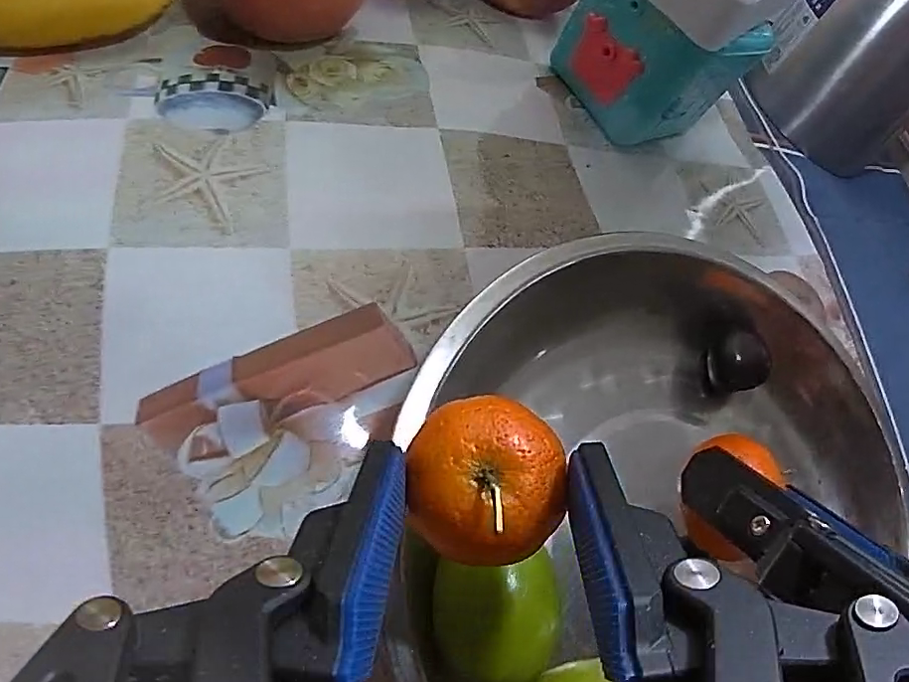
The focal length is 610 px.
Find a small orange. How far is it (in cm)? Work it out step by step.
Pixel: (488, 468)
Endpoints: (486, 396), (486, 565)
Size in pixels = 565 - 396 = 169 px
Real size ≈ 3.5 cm
Depth = focal length * real size / size in pixels = 610 * 3.5 / 169 = 12.6 cm
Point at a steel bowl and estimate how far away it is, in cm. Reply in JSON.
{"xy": [598, 330], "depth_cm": 23.1}
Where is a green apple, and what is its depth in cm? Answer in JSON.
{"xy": [499, 616], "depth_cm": 14.5}
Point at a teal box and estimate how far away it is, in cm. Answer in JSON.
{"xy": [637, 74], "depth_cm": 26.6}
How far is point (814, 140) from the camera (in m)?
0.373
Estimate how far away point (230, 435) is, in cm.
17.3
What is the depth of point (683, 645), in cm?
6.6
